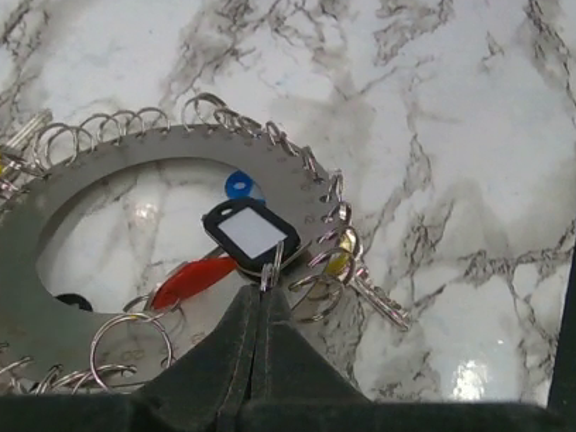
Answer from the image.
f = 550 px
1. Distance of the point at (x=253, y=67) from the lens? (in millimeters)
292 mm
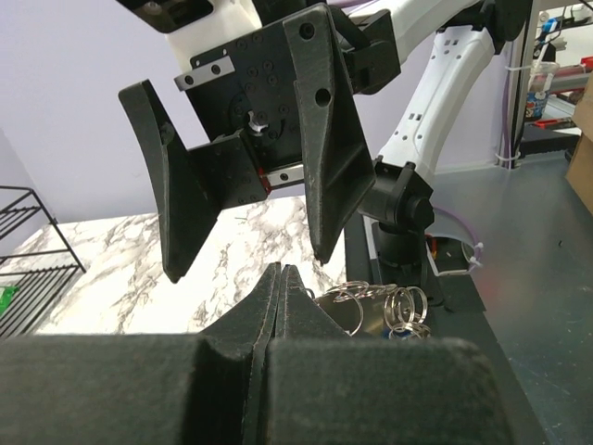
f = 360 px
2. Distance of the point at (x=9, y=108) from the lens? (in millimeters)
749 mm
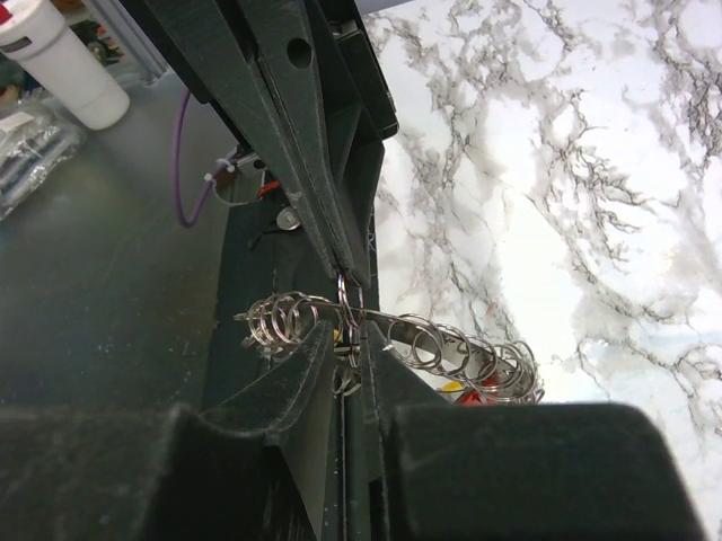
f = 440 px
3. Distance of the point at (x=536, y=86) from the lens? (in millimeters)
459 mm
